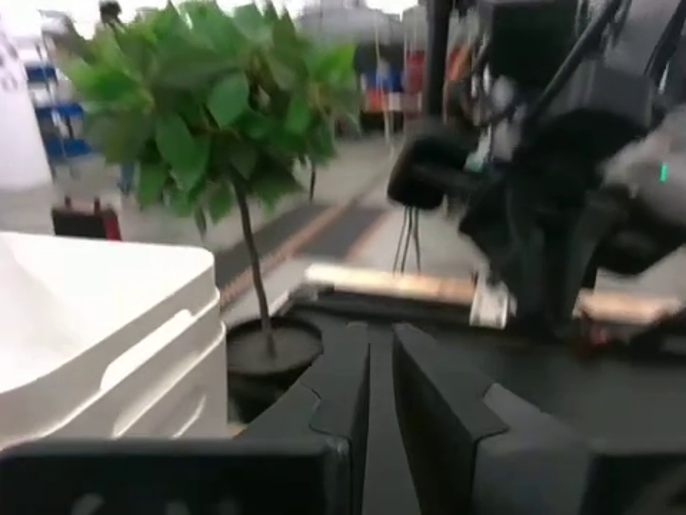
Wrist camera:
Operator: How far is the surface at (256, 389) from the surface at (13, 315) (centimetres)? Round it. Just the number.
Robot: 22
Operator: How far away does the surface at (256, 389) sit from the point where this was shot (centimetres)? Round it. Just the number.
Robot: 46
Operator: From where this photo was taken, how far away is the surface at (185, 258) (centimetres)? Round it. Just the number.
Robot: 28
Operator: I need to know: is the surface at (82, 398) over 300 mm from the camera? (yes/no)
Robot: no
